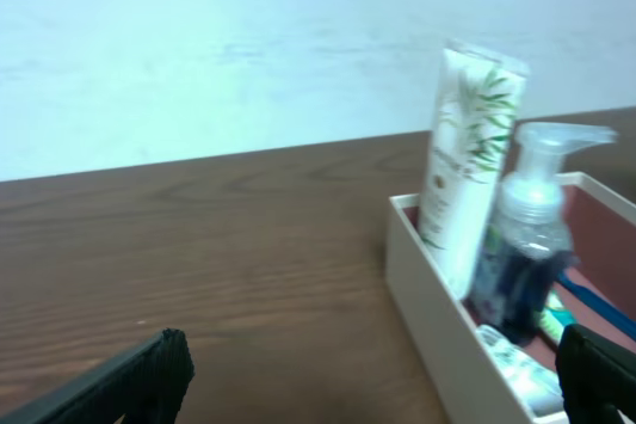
Q1. what correction lines the end effector up with the white tube at <482, 85>? horizontal and vertical
A1. To point right at the white tube at <482, 85>, I need to shift 67 millimeters to the right and 39 millimeters up.

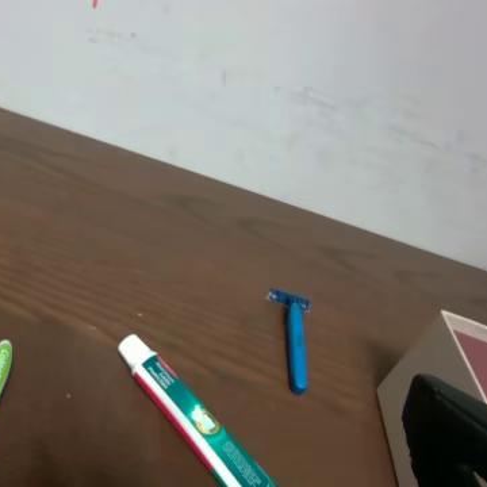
Q2. what correction lines the end effector up with the toothpaste tube at <223, 455>? horizontal and vertical
A2. To point right at the toothpaste tube at <223, 455>, I need to shift 22 millimeters to the right and 149 millimeters down.

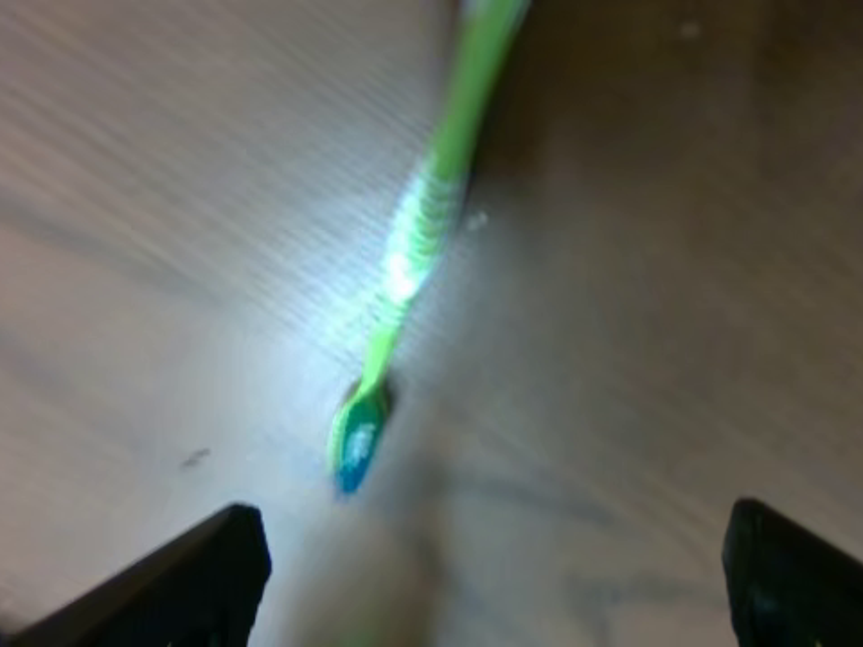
Q3. what correction lines the end effector up with the green toothbrush at <434, 191>? horizontal and vertical
A3. To point right at the green toothbrush at <434, 191>, I need to shift 11 millimeters to the left and 39 millimeters up.

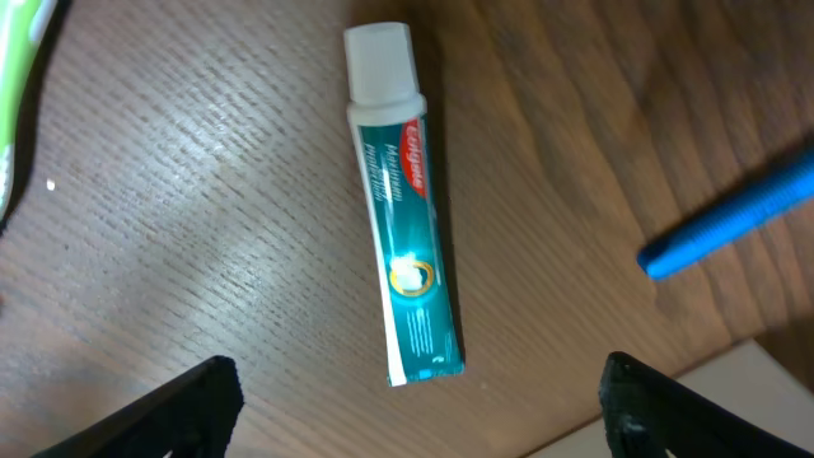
Q4. what correction lines the end effector up with the green toothbrush at <20, 36>? horizontal and vertical
A4. To point right at the green toothbrush at <20, 36>, I need to shift 100 millimeters to the left and 70 millimeters up.

